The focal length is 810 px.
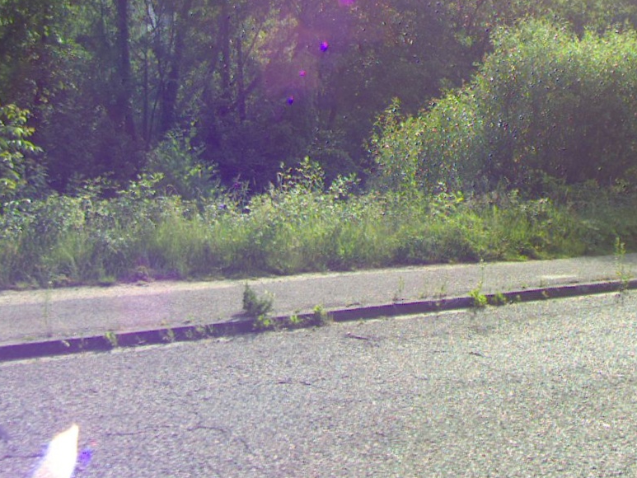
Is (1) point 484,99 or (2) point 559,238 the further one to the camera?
(1) point 484,99

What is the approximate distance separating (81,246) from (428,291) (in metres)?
3.62

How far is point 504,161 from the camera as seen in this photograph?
653 inches

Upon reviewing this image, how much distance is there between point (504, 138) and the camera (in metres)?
16.1

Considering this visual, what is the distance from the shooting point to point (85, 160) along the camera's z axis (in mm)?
22028

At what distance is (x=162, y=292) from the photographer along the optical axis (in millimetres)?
7490

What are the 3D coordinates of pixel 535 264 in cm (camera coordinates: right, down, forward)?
(255, 27, 996)

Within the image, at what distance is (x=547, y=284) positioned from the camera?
345 inches

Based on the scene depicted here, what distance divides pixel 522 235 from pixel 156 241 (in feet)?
17.0

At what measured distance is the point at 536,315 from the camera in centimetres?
758

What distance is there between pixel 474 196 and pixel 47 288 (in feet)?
23.7

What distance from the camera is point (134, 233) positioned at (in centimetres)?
892

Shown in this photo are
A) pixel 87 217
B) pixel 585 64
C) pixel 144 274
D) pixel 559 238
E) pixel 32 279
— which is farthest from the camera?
pixel 585 64

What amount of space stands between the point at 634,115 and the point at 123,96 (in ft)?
41.5

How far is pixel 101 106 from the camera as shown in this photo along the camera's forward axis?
835 inches

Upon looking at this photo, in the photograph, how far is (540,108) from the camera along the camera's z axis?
1541 centimetres

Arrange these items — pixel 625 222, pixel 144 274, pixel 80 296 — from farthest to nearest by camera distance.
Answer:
pixel 625 222 > pixel 144 274 > pixel 80 296

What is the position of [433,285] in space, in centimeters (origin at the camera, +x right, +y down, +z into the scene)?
(110, 42, 805)

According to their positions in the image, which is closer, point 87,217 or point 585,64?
point 87,217

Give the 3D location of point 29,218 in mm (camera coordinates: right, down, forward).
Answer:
(-3446, -226, 9435)

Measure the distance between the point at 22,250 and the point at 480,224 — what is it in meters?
6.19

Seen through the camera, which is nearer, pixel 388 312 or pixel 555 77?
pixel 388 312

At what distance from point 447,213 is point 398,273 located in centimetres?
292
